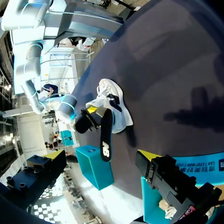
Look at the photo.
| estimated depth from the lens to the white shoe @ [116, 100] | 1.4 feet |
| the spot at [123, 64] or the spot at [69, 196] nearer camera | the spot at [123, 64] |
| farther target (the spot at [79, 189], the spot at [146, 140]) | the spot at [79, 189] |
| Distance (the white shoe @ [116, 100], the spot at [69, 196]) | 28.9 feet |
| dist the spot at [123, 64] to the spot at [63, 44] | 10.1 feet |
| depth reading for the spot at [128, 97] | 1.4 feet |
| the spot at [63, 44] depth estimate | 7.5 feet |
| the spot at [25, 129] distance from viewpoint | 14.9 feet |
